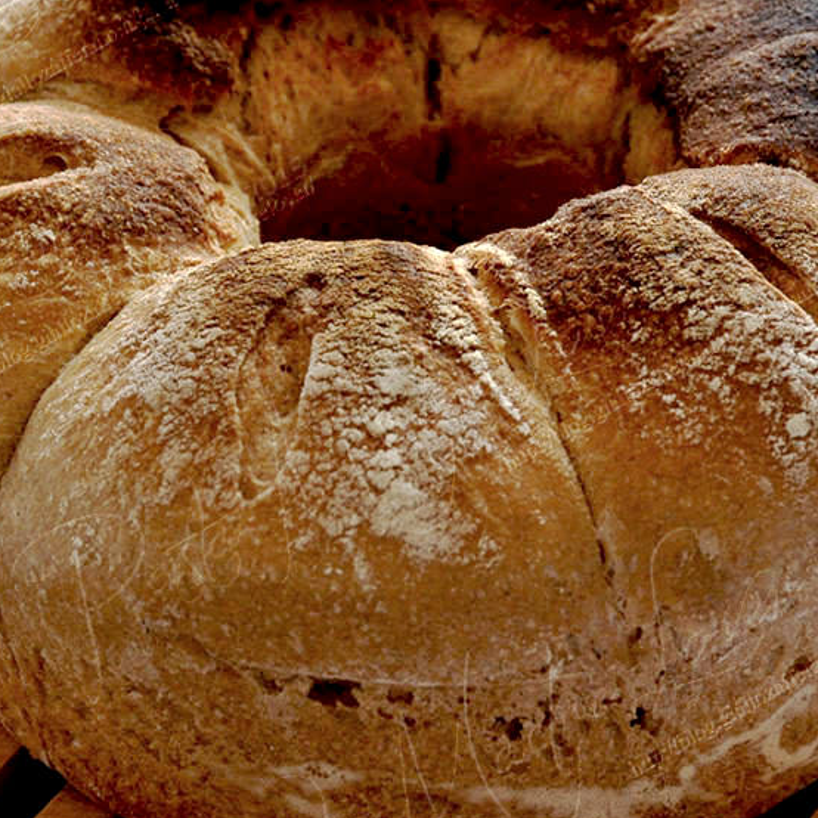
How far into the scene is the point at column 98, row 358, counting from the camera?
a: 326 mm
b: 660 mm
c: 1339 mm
b
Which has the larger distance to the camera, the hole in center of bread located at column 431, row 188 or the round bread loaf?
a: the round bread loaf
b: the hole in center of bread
b
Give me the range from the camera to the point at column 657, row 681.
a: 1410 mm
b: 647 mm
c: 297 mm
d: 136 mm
b
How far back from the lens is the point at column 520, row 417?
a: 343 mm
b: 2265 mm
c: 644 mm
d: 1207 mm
c
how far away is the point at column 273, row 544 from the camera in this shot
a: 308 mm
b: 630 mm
b
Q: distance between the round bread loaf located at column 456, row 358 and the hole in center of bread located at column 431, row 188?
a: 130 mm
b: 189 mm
a
